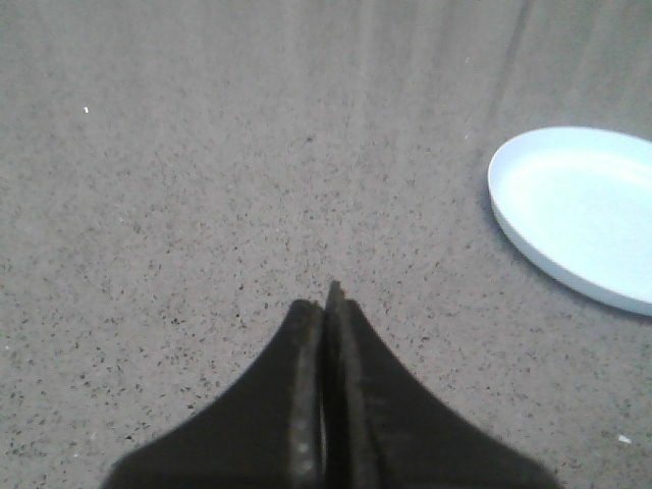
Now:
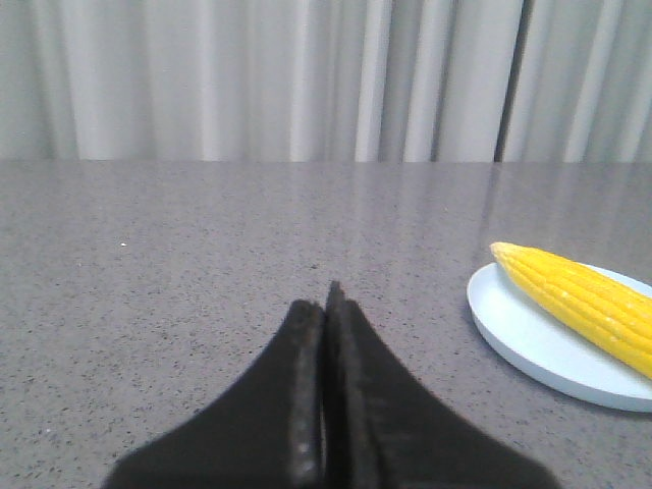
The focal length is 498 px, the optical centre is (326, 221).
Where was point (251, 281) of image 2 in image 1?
[238, 159]
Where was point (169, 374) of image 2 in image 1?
[147, 276]
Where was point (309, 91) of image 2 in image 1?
out of view
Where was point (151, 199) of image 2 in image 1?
[120, 49]
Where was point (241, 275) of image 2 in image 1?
[227, 151]
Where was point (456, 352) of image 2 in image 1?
[468, 246]
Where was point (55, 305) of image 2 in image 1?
[15, 190]
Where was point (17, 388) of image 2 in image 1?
out of view
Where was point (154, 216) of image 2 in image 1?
[124, 73]
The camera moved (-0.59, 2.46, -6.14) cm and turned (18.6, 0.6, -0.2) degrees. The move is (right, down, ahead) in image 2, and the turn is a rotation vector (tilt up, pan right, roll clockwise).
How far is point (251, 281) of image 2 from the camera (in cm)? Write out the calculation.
Match in image 1: (238, 159)
Lens distortion: small
With the camera's turn undone = (238, 159) rotated by (-18.6, -0.6, 0.2) degrees = (231, 322)
Shift in y = 322 - 281 = 41 px
Pixels from centre = 322 - 221 = 101 px
Depth = (focal length · move down - pixels from centre · move ahead) / shift = (498 · 2.46 - 101 · (-6.14)) / 41 = (1225.08 - (-620.14)) / 41 = 1845.22 / 41 = 45.0 cm
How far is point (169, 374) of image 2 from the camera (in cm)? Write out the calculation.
Match in image 1: (147, 276)
Lens distortion: small
With the camera's turn undone = (147, 276) rotated by (-18.6, -0.6, 0.2) degrees = (123, 452)
Shift in y = 452 - 374 = 78 px
Pixels from centre = 452 - 221 = 231 px
Depth = (focal length · move down - pixels from centre · move ahead) / shift = (498 · 2.46 - 231 · (-6.14)) / 78 = (1225.08 - (-1418.34)) / 78 = 2643.42 / 78 = 33.9 cm
